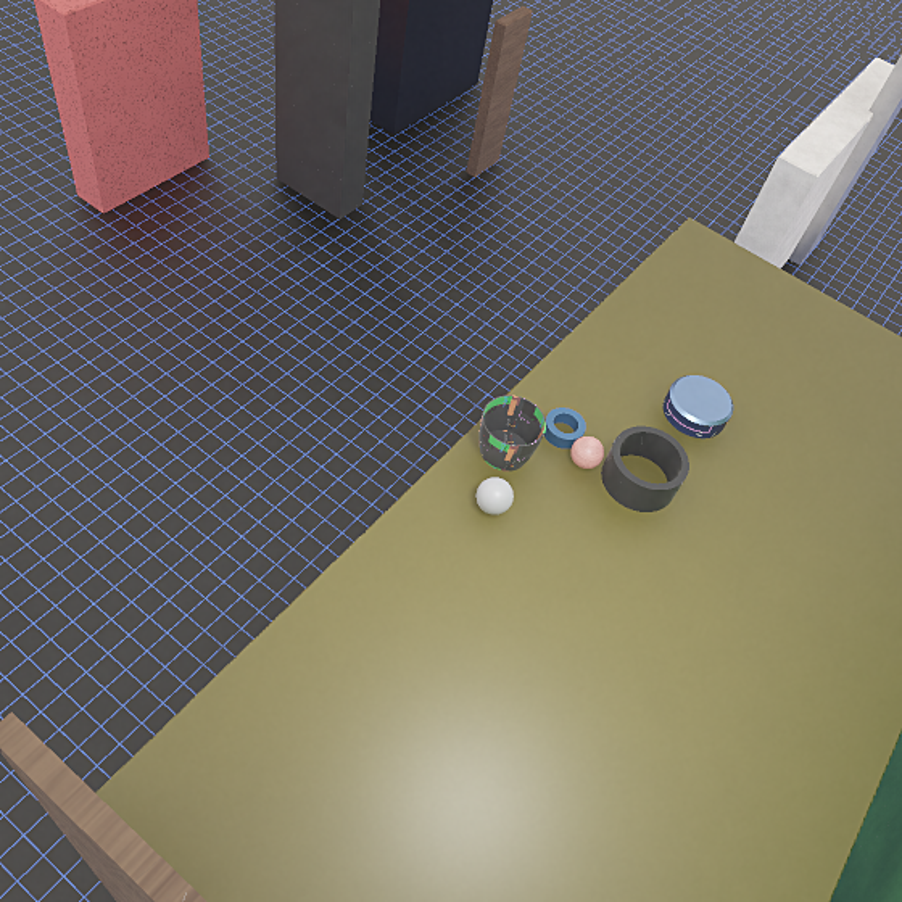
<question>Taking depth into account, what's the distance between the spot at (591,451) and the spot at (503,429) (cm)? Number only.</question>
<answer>11.5</answer>
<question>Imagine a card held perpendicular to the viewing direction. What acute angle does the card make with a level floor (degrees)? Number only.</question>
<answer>38</answer>
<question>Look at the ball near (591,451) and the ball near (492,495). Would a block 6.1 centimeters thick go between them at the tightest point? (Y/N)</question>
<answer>Y</answer>
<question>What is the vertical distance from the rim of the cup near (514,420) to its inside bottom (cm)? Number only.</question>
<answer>5.7</answer>
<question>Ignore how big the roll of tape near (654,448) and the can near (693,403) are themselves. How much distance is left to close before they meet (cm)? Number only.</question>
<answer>5.6</answer>
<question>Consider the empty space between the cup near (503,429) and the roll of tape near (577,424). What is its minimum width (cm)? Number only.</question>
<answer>2.5</answer>
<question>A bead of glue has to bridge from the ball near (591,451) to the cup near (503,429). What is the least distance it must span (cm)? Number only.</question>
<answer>4.4</answer>
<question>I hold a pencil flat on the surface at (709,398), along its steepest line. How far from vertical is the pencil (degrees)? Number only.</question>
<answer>90</answer>
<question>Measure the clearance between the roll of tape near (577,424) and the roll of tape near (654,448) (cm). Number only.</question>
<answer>3.9</answer>
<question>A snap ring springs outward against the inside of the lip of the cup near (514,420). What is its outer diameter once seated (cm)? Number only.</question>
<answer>7.4</answer>
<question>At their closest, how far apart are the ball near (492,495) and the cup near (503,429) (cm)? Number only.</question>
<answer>2.8</answer>
